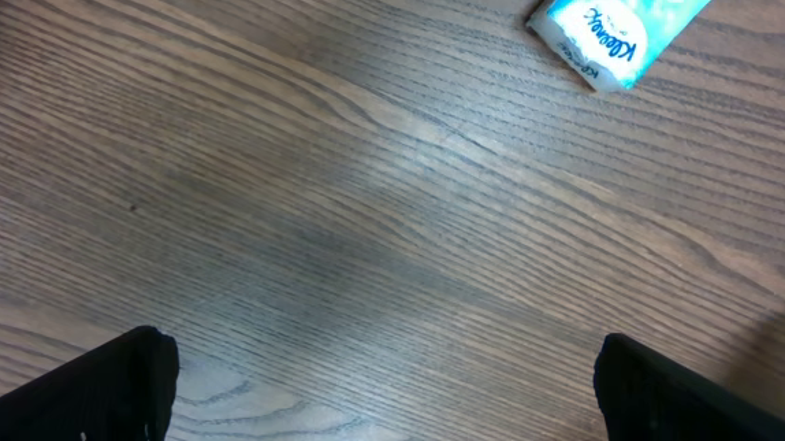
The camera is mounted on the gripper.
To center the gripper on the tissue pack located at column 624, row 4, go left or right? The answer is right.
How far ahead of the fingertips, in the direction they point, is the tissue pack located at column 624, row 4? Estimated 5.2 inches.
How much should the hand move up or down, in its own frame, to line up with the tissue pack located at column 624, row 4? Go 2.5 inches up.
